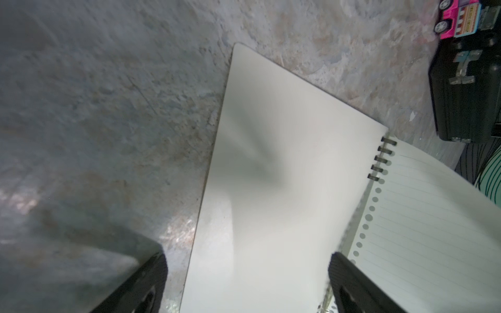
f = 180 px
gripper-frame offset to the pink toy car in centimetres? A rough figure will do. 26 to the right, 14 up and 20 forward
Does the end effector need a leftward or rightward shift to align with the lined page seen at <425, 249>? right
Is the beige notebook seen at <296, 146> at a distance of less than 10 cm from the tips of the gripper fingers? Yes or no? Yes
